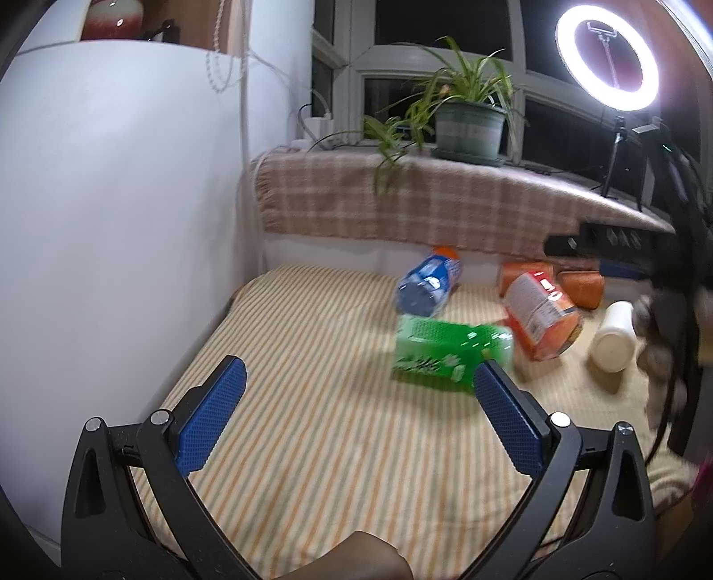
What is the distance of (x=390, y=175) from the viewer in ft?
1.252

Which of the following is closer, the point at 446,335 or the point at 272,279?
the point at 446,335

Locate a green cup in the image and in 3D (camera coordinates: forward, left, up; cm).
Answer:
[450,352], at (23.9, -8.7, -6.4)

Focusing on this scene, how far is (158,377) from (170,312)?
0.091 metres

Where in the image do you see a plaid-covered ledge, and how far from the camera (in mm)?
(424, 205), 398 mm

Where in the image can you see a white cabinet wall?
(111, 222)

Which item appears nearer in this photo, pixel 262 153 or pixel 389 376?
pixel 389 376

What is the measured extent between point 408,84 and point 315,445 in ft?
3.995

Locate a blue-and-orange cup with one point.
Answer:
(430, 283)

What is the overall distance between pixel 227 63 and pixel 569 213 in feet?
1.986

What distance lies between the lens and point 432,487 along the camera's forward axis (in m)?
0.167

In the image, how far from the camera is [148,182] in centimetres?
23.9

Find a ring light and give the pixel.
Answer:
[608, 58]

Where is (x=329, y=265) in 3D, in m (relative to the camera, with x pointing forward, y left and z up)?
(0.489, 0.048, 0.031)

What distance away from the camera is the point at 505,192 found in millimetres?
358

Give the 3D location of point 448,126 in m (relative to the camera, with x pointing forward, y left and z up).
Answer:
(0.426, -0.170, 0.287)

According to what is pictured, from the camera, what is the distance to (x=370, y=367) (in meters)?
0.288

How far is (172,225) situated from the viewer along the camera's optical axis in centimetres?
29.4

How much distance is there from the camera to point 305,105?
523mm

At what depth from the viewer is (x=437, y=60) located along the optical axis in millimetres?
788

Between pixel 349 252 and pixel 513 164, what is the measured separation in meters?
0.937

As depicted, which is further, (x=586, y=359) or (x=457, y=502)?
(x=586, y=359)

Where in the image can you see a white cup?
[614, 336]
